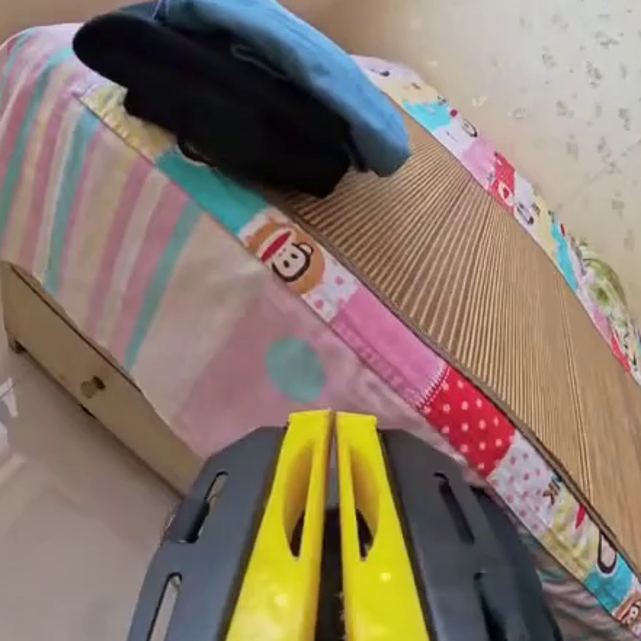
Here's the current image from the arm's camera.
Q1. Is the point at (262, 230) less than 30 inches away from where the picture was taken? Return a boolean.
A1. True

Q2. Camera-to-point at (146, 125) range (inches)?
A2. 14.8

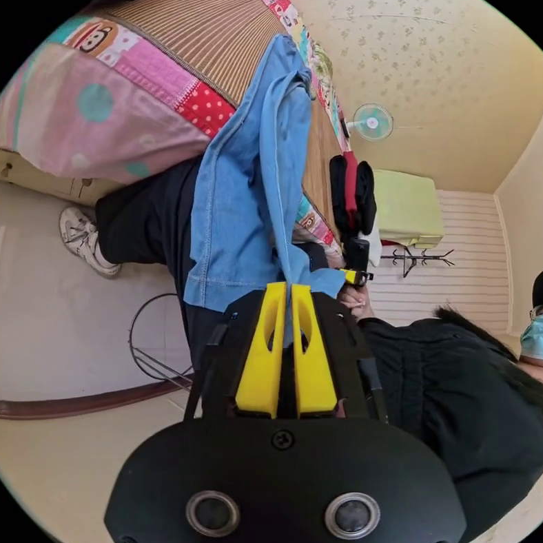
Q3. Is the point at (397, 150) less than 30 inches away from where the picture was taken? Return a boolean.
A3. False

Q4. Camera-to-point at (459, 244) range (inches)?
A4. 83.1

